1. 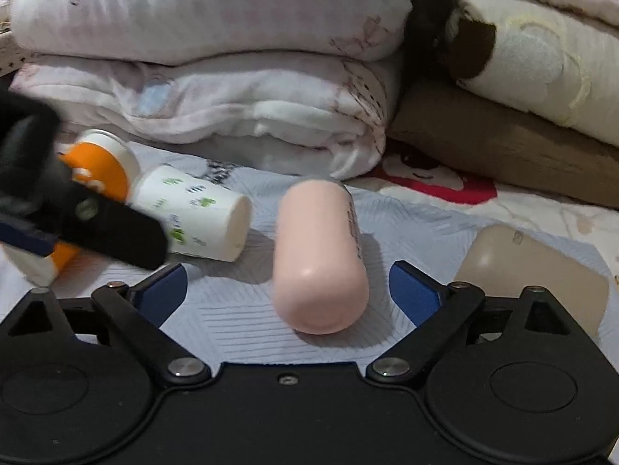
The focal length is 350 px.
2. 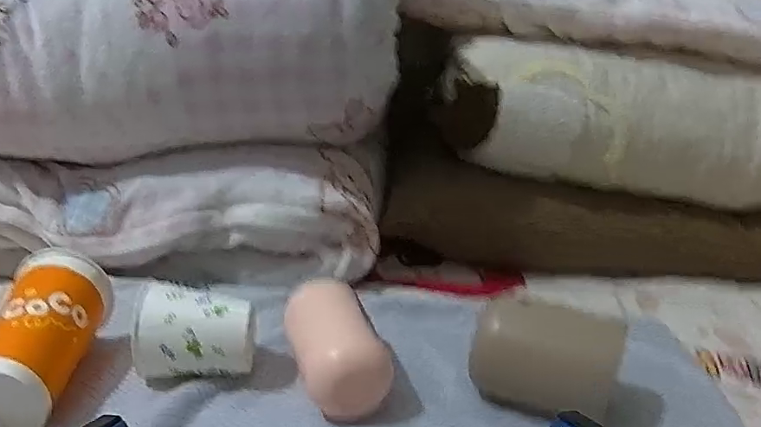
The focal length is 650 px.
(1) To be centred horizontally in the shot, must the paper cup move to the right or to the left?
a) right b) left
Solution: a) right
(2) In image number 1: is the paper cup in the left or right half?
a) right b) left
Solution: b) left
